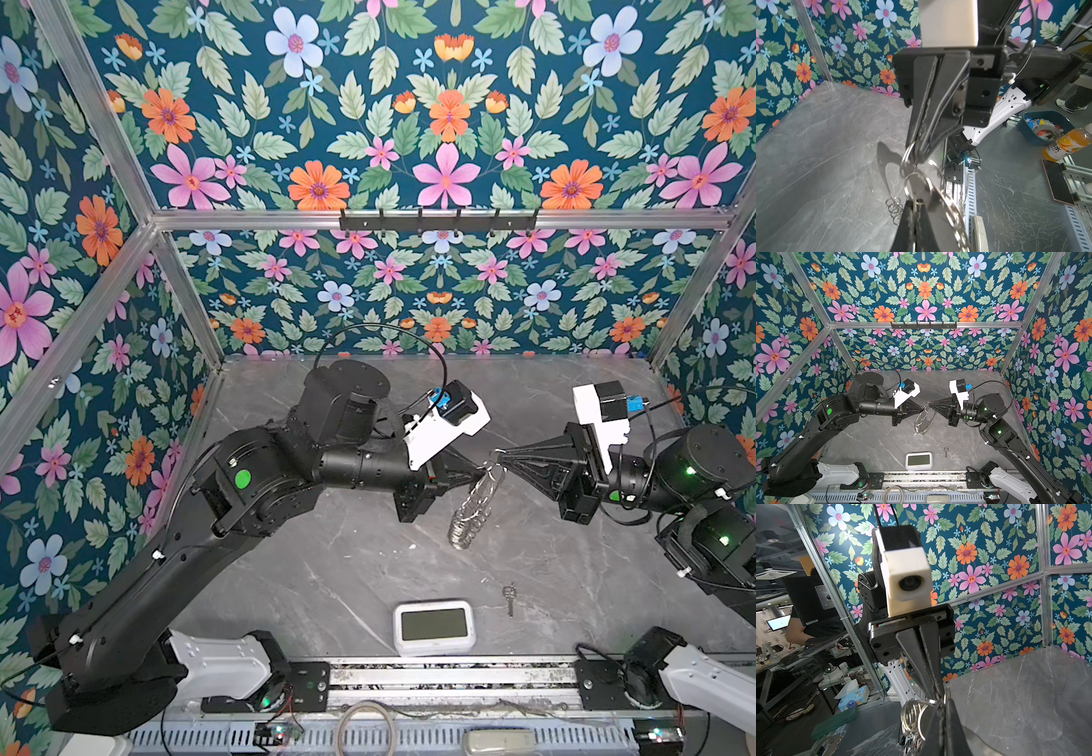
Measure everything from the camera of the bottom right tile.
point (983, 636) behind point (816, 561) (depth): 12.9 cm
depth at point (862, 737): 67.3 cm
sensor-to-point (891, 732) distance: 63.5 cm
point (816, 561)–point (862, 737) distance: 72.8 cm
